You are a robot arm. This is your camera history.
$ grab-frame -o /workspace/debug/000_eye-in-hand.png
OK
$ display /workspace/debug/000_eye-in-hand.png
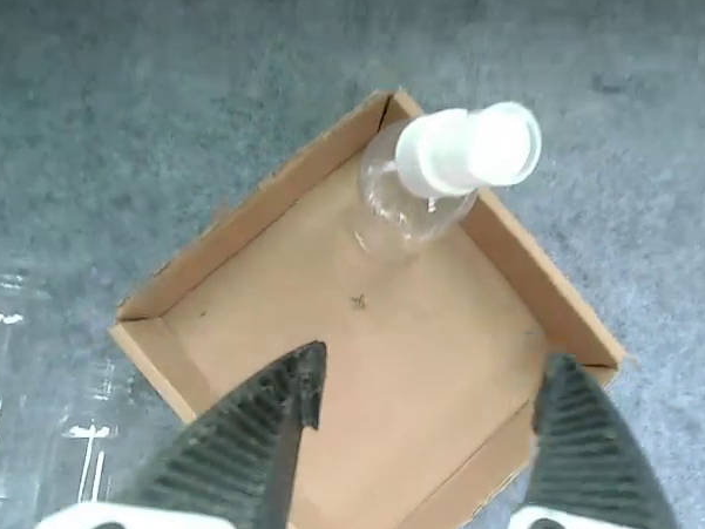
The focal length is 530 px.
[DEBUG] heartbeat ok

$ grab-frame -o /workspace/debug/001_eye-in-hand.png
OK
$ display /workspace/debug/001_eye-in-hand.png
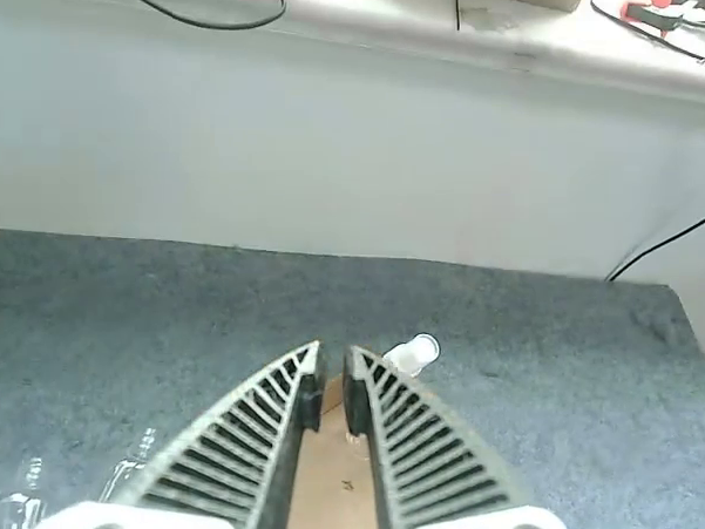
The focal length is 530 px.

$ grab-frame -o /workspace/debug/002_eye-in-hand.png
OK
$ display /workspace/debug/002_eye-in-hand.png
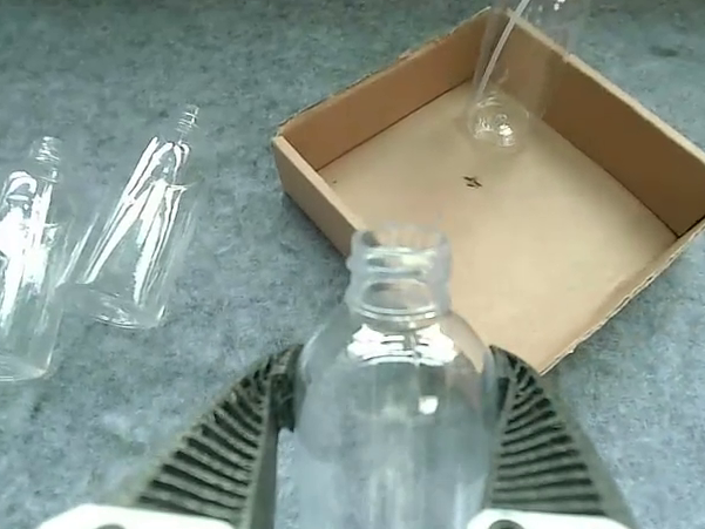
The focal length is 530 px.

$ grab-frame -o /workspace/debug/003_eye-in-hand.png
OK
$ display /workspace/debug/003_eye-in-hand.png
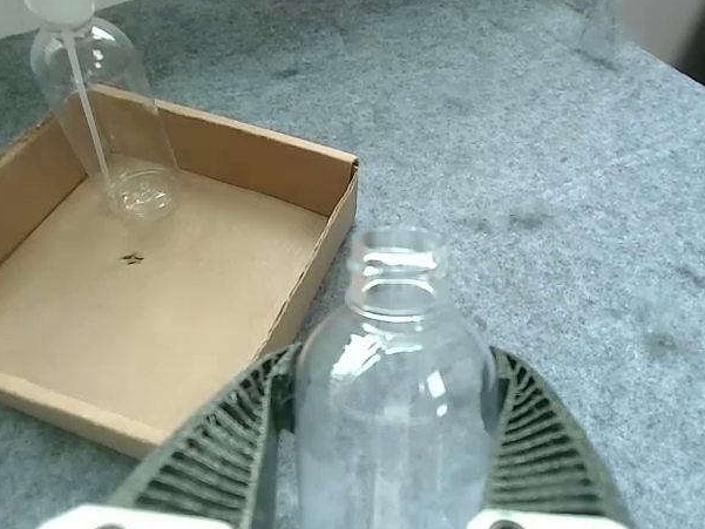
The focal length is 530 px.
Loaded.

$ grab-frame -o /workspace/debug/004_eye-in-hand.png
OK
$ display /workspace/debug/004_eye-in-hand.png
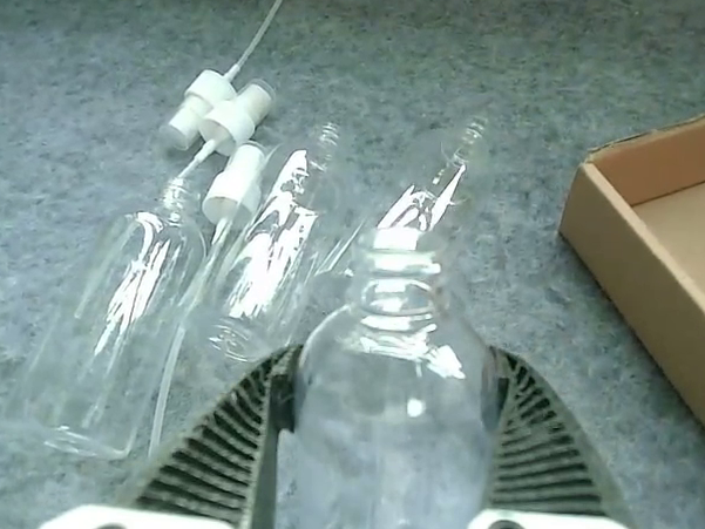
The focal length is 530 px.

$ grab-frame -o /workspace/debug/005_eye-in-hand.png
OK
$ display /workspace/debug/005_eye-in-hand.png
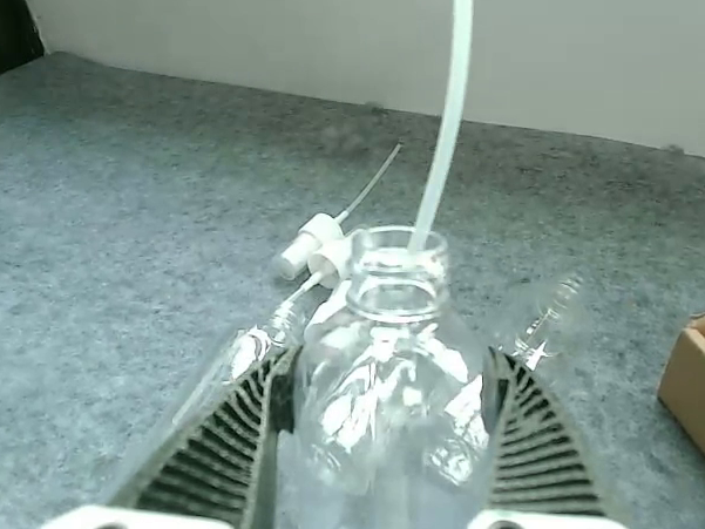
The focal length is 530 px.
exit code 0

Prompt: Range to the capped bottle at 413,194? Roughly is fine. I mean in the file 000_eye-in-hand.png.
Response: ~16 centimeters

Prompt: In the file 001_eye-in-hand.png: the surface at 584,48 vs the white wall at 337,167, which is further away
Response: the white wall at 337,167

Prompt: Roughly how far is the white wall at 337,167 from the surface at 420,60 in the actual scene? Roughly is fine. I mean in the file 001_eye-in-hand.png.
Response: ~12 centimeters

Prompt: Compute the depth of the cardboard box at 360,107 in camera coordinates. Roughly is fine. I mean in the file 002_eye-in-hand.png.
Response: ~27 centimeters

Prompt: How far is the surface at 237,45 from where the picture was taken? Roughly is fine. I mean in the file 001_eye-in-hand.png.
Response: ~38 centimeters

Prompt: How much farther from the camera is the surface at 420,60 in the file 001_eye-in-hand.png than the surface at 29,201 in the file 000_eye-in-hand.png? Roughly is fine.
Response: 13 centimeters

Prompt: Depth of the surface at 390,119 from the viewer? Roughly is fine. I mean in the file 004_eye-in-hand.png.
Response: ~28 centimeters

